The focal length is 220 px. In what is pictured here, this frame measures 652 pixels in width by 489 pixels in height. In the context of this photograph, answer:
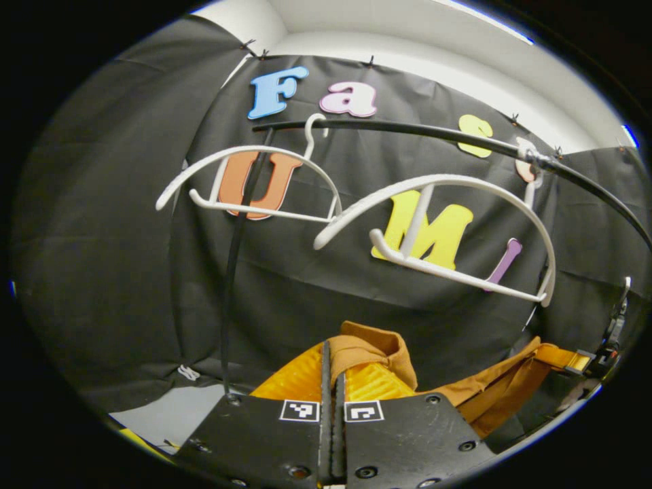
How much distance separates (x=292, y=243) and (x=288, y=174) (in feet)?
0.89

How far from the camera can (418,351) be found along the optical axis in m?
0.72

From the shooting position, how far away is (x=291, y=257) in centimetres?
70.7

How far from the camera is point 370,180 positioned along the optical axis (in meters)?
0.72

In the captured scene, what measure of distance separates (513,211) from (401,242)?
1.876 ft

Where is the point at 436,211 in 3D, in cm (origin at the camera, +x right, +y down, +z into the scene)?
(38.9, -13.5, 69.1)

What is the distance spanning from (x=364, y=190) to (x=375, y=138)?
0.24m

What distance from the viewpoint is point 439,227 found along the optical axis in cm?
68.8

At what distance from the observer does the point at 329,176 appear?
721mm

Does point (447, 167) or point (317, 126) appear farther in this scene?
point (447, 167)

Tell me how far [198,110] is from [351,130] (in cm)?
62.4

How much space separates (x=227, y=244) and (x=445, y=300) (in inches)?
33.11

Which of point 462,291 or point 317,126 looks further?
point 462,291

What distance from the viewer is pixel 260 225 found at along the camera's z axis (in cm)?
69.6

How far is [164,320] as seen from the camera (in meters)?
0.70

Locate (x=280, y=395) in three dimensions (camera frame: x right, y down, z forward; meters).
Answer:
(-0.021, 0.075, 0.072)

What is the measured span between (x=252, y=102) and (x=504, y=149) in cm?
90.3

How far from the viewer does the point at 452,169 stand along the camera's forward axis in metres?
0.68

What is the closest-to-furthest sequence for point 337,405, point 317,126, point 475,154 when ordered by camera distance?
point 337,405, point 317,126, point 475,154

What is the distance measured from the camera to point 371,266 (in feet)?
2.33

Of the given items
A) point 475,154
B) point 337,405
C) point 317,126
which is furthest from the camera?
point 475,154

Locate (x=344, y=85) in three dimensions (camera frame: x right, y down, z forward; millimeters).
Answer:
(65, -750, 665)

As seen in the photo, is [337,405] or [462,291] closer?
[337,405]
